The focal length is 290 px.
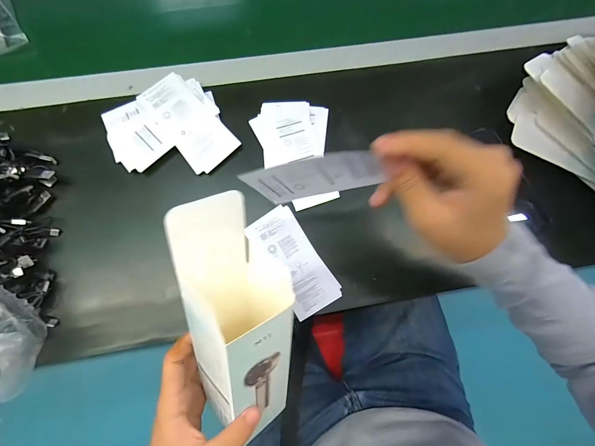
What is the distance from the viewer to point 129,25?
2.329 ft

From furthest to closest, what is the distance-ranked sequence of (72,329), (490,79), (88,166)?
(490,79), (88,166), (72,329)

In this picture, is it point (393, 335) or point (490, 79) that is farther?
point (393, 335)

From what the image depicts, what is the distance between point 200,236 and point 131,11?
0.79m

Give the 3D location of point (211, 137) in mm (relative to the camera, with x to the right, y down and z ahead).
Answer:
(-105, -104, 356)

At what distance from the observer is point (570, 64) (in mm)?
355

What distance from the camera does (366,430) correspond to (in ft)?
1.16

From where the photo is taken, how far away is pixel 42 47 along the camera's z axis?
0.58 m

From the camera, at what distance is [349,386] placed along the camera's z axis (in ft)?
1.42

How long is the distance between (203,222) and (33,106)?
0.34 metres

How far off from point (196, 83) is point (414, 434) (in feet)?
1.66

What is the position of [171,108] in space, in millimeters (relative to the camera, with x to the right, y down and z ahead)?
(-153, -139, 356)

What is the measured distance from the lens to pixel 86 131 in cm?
35.6

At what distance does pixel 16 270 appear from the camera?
30.2cm

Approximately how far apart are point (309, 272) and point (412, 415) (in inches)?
9.11

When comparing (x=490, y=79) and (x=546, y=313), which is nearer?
(x=546, y=313)

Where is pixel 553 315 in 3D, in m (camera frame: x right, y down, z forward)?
(0.210, 0.076, 0.241)

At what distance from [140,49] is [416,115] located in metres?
0.72

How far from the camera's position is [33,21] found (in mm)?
560

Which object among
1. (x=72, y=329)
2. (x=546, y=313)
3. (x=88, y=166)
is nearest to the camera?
(x=546, y=313)

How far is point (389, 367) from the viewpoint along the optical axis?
1.450 ft

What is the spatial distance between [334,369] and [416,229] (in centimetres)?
42.7

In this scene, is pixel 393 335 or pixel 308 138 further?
pixel 393 335
